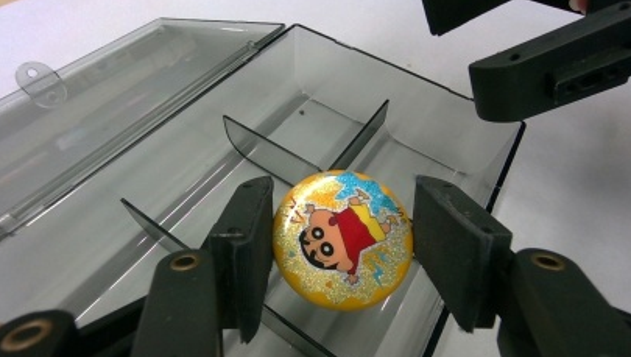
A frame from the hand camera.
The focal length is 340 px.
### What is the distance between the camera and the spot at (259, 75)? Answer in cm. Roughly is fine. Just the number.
17

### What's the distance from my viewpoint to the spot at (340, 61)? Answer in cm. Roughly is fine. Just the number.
18

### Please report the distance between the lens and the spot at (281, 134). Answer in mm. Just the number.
190

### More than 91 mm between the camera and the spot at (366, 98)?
yes

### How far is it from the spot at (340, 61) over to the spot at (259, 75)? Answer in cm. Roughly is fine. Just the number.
4

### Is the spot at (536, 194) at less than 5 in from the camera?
no

